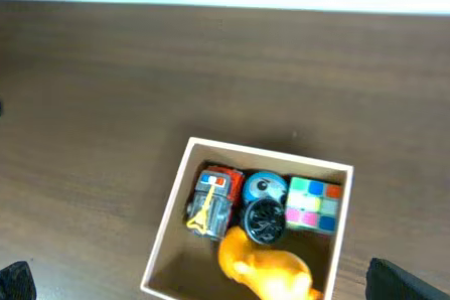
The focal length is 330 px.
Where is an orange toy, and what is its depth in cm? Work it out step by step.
Position in the image: (269, 270)
Endpoints: (252, 290), (294, 255)
Apparent span = sqrt((294 - 252)^2 + (290 - 255)^2) = 55 px
True span ≈ 5.7 cm
Depth = focal length * true span / apparent span = 330 * 5.7 / 55 = 34.2 cm
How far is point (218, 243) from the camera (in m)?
0.447
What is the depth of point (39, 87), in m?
0.656
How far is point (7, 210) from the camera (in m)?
0.566
